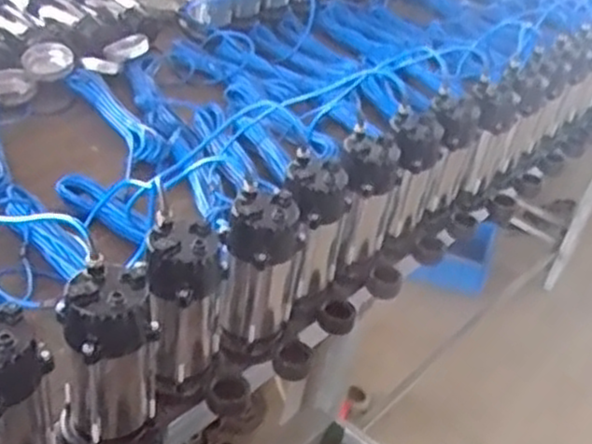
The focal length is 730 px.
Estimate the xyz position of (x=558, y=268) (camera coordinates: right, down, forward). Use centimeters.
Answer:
(86.3, 15.4, 242.0)

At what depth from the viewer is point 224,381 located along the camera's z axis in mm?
919

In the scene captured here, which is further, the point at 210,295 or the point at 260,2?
the point at 260,2

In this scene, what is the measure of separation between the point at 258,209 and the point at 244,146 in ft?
1.56

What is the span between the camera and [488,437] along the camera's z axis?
1939 mm

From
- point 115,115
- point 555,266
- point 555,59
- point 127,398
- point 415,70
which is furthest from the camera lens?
point 555,266

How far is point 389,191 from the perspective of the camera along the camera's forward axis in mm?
1127

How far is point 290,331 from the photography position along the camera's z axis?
3.535 feet

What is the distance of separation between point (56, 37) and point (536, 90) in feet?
3.23

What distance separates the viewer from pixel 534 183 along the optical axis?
4.918 feet

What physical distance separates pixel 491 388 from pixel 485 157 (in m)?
0.85

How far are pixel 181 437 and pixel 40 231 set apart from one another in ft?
1.22

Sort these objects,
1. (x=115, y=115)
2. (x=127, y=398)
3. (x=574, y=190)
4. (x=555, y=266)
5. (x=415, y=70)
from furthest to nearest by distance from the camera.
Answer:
(x=574, y=190) → (x=555, y=266) → (x=415, y=70) → (x=115, y=115) → (x=127, y=398)

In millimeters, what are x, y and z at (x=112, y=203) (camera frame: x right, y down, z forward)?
(-291, -28, 1155)

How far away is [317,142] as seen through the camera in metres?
1.48

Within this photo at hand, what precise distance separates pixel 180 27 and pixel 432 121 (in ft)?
2.64

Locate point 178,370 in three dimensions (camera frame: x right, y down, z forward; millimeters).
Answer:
(-147, 187, 904)

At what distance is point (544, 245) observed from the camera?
2498mm

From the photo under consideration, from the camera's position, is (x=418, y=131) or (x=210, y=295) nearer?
(x=210, y=295)

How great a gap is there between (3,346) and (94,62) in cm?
100.7

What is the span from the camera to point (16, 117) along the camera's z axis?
1.46 metres

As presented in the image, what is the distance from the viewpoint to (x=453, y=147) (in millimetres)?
1241

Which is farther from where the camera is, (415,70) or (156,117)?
(415,70)
